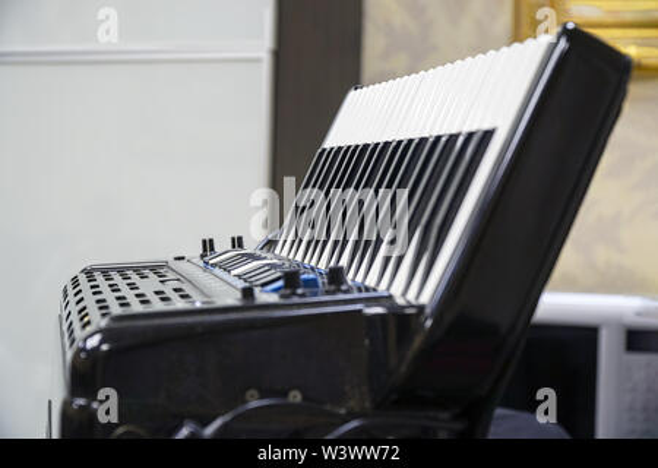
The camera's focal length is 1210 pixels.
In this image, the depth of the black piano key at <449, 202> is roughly 21.8in.
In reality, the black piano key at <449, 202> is 0.4in wide.
